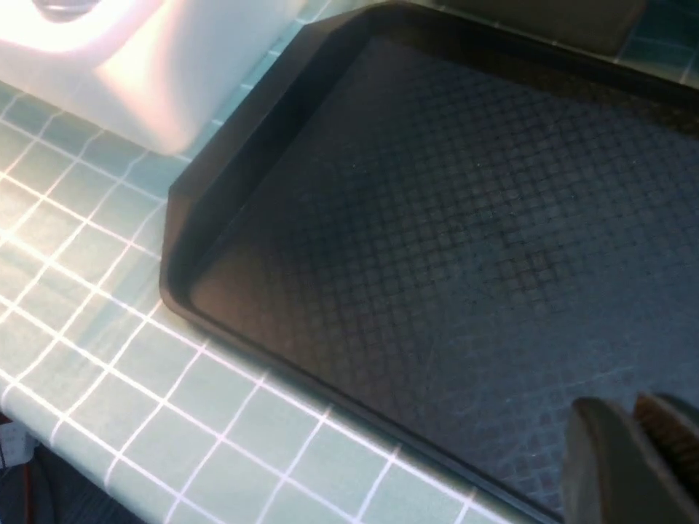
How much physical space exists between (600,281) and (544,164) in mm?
96

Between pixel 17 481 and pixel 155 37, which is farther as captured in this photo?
pixel 17 481

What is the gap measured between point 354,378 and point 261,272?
10.3cm

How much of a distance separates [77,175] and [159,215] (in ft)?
0.286

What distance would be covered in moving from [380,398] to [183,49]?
27.2 cm

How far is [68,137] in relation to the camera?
0.557 meters

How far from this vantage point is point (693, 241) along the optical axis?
405mm

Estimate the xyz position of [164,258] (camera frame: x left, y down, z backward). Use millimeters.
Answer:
(126, -2, -461)

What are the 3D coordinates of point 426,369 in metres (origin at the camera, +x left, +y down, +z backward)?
(-0.047, 0.066, -0.401)

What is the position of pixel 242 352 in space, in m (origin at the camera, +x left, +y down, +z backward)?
(0.069, 0.059, -0.431)

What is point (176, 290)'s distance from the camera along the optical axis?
457mm

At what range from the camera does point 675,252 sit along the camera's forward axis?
1.326 ft

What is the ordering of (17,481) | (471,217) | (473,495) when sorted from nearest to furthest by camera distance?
(473,495) → (471,217) → (17,481)

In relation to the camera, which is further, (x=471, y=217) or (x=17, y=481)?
(x=17, y=481)

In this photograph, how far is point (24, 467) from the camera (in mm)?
1193

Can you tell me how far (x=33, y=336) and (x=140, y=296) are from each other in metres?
0.078

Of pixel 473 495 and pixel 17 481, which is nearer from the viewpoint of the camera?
pixel 473 495

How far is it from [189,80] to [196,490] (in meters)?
0.281

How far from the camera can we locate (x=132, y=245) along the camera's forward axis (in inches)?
19.38

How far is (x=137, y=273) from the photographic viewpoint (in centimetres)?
48.0

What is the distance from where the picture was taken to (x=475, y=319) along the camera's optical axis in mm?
410

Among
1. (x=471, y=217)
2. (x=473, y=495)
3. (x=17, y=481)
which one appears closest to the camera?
(x=473, y=495)

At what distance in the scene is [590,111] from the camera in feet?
1.531
